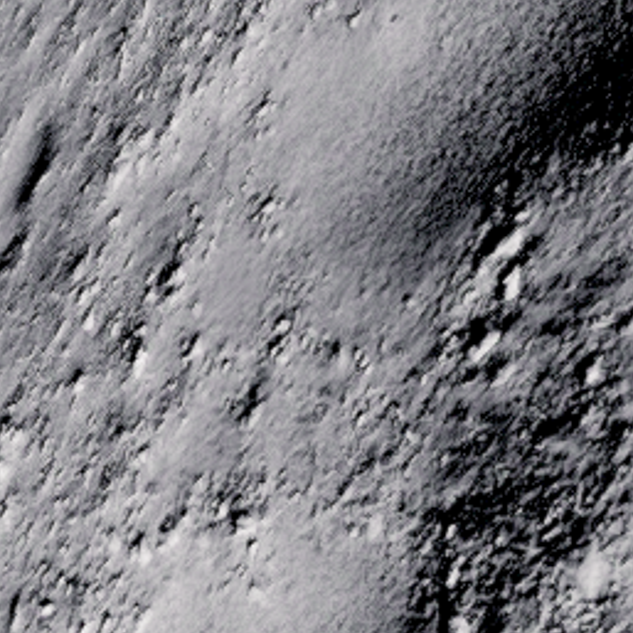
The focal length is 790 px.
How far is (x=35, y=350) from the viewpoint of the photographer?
9.88ft

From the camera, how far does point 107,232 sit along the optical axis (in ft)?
9.53

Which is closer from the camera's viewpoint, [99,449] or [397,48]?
[397,48]

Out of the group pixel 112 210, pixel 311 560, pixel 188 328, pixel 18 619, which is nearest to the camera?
pixel 311 560

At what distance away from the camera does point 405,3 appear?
2084 millimetres

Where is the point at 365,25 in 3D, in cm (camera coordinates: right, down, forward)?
(14, -80, 218)

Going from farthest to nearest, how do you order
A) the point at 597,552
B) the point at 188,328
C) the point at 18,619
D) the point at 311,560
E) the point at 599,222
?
the point at 18,619 → the point at 188,328 → the point at 311,560 → the point at 599,222 → the point at 597,552

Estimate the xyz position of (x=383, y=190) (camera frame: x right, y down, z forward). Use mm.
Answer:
(167, -304, 1908)

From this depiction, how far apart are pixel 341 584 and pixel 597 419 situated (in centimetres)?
64

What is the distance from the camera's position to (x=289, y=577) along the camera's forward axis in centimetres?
172

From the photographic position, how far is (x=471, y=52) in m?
1.84

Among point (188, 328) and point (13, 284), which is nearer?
point (188, 328)

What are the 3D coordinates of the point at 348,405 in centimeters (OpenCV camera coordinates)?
(8, 20, 176)

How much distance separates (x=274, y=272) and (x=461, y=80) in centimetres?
69

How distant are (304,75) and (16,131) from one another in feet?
7.26

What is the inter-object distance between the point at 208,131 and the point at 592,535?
6.06 ft

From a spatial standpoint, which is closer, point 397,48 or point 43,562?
point 397,48

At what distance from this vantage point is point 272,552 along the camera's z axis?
1.78 meters

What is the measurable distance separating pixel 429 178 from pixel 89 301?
1.49m

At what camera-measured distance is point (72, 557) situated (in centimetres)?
237

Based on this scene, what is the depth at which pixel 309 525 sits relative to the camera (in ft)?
5.67

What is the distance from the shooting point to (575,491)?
51.6 inches

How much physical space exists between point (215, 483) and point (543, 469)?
93 cm
